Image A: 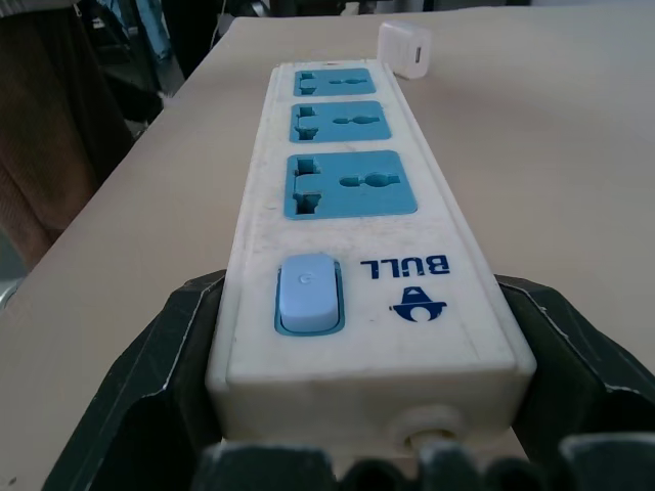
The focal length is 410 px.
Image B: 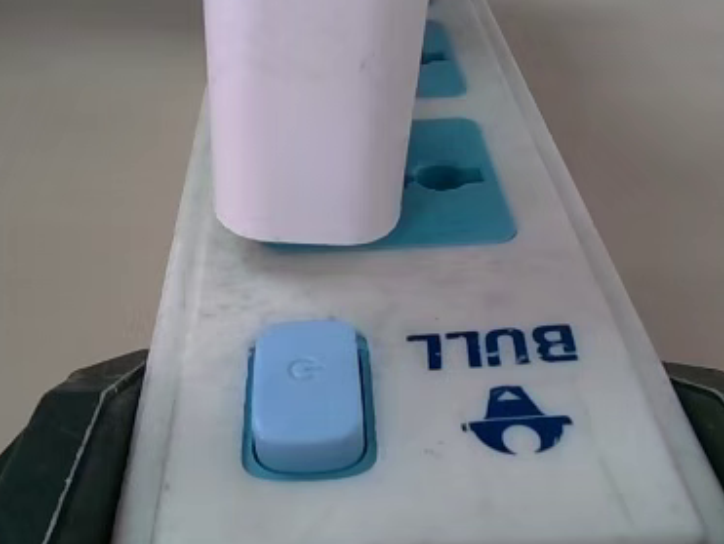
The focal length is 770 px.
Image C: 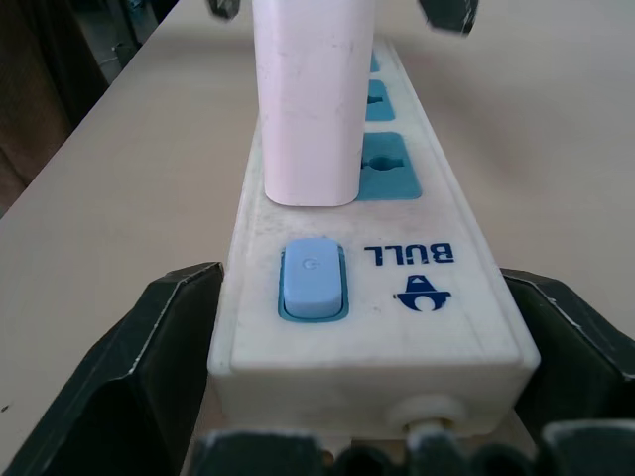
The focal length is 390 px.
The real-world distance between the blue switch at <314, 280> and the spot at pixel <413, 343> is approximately 2.0 cm.
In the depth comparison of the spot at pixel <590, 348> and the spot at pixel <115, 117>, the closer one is the spot at pixel <590, 348>.
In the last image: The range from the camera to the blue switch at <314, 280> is 7.2 cm.
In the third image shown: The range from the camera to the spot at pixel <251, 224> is 8.8 cm.
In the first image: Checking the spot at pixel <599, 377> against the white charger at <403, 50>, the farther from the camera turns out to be the white charger at <403, 50>.
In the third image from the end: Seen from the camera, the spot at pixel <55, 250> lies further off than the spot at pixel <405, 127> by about 3.9 cm.
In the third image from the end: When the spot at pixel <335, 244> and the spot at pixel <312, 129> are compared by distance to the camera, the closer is the spot at pixel <335, 244>.
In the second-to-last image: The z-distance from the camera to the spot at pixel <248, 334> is 8.2 cm.
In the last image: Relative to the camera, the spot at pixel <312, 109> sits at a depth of 7.6 cm.
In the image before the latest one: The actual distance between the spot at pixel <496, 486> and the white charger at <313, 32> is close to 4.6 cm.
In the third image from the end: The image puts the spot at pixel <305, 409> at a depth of 6.8 cm.
